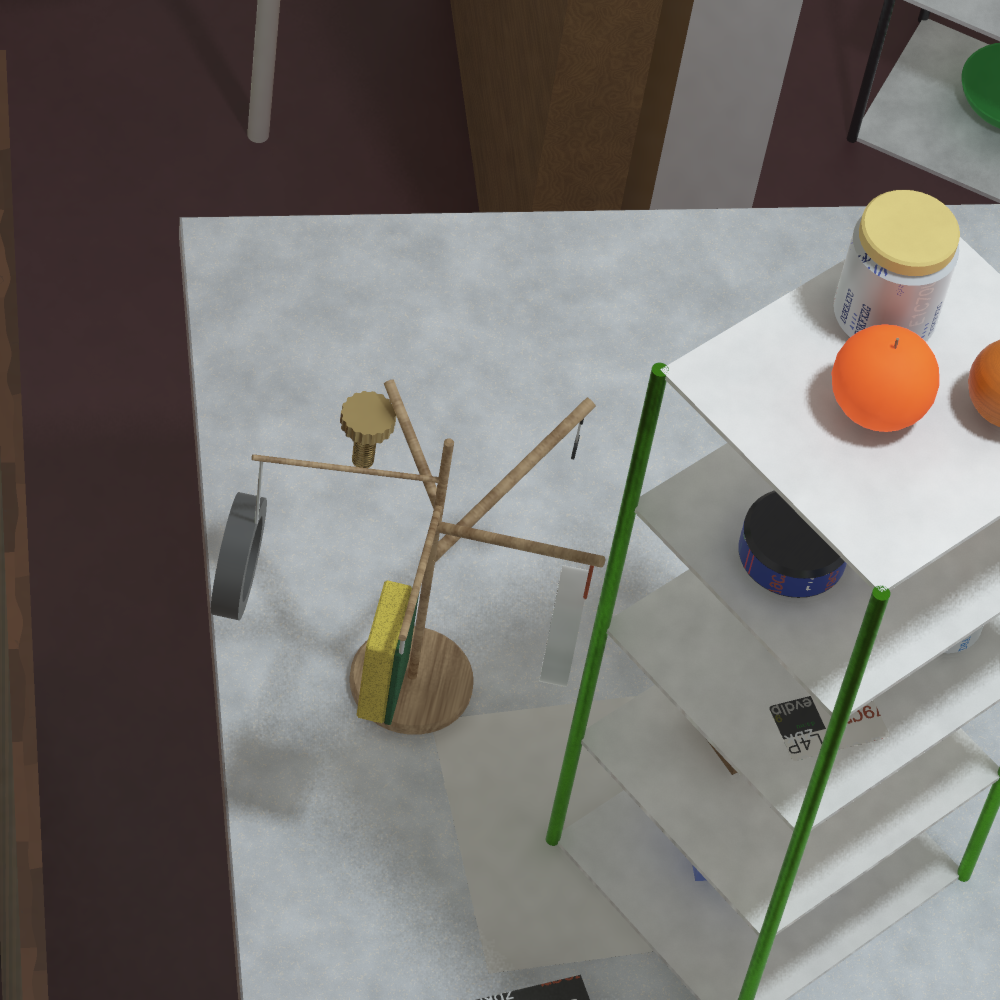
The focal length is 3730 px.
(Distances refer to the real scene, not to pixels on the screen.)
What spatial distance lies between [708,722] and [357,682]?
1.589ft

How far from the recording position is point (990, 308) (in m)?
2.842

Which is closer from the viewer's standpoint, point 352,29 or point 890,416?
point 890,416

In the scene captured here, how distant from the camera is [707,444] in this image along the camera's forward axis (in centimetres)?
360.4

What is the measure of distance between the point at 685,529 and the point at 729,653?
0.593 ft

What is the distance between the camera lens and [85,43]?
489.2 centimetres

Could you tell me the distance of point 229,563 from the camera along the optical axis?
3157mm

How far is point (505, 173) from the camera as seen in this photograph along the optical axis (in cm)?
456.5

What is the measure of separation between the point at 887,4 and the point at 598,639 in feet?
6.130

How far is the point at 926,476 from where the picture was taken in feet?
8.994

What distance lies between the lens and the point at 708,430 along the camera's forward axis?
11.858 feet

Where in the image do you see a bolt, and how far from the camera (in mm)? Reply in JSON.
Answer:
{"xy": [367, 424], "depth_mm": 3200}

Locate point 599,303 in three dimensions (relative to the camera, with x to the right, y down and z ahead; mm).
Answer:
(99, -195, 3693)

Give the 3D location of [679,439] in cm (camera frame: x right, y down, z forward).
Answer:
(17.3, -5.8, 360.4)

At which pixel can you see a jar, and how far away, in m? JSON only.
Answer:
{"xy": [898, 264], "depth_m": 2.723}

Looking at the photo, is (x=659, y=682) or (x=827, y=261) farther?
(x=827, y=261)

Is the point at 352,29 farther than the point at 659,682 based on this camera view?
Yes

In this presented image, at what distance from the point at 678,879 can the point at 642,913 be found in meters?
0.049

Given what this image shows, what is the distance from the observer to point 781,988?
3.256 meters
